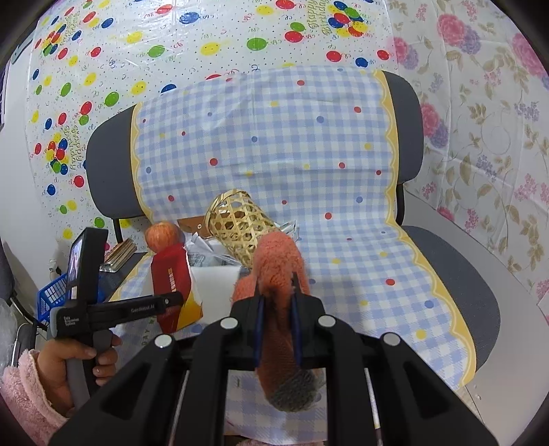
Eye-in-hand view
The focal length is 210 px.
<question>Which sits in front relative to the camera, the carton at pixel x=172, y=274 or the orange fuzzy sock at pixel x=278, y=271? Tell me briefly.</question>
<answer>Closer: the orange fuzzy sock</answer>
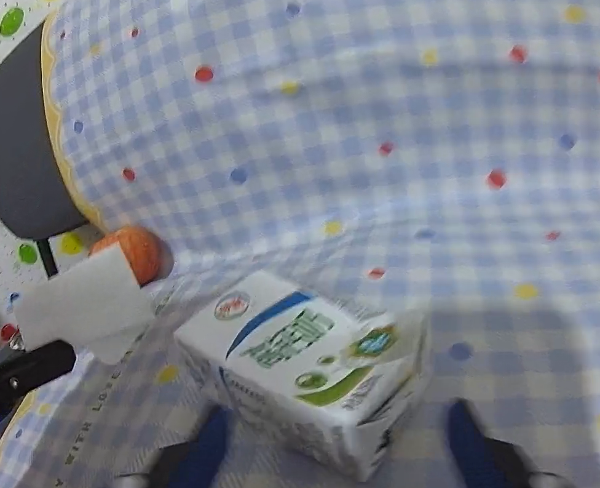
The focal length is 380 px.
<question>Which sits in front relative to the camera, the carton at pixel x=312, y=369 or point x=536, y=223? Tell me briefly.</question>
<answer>Closer: the carton at pixel x=312, y=369</answer>
